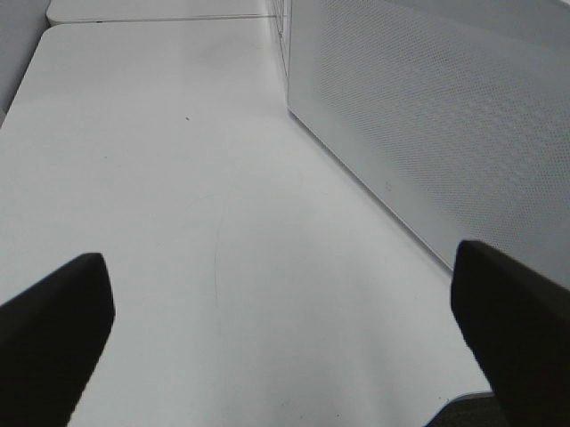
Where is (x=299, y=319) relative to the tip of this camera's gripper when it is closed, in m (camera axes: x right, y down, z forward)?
(0.014, 0.076, 0.257)

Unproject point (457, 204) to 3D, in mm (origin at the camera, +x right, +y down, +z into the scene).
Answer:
(139, 8, 352)

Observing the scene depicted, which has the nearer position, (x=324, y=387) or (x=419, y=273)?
(x=324, y=387)

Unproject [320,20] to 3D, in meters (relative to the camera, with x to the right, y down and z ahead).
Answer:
(0.034, -0.158, 0.403)

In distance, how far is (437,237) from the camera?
1.301ft

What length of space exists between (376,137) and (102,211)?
0.28 meters

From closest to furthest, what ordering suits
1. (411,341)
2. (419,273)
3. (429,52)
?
(429,52), (411,341), (419,273)

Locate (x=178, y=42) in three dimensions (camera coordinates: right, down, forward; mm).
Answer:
(-153, -222, 647)

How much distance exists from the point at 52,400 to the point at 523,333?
10.0 cm

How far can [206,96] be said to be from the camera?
569mm

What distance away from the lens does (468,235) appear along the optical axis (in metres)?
0.36

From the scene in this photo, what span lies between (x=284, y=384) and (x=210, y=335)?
73 mm

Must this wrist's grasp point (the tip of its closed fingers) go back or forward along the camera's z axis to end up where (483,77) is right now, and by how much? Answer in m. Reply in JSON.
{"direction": "forward", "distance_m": 0.163}

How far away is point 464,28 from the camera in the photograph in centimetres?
28.0

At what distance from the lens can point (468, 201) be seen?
13.39 inches

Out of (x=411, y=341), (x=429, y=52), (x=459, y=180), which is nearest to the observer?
(x=429, y=52)

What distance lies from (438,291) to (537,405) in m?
0.32

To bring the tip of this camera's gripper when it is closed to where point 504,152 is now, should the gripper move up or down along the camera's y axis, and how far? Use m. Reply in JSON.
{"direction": "up", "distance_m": 0.059}

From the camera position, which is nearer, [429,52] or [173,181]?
[429,52]

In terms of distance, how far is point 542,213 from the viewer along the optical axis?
0.29m

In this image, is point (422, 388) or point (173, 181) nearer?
point (422, 388)

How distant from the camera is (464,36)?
28.2cm

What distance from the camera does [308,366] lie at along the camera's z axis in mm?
353

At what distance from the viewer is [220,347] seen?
1.186 ft

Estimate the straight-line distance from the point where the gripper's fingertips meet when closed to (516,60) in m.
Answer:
0.22

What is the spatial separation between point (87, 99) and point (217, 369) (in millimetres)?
388

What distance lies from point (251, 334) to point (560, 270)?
9.15 inches
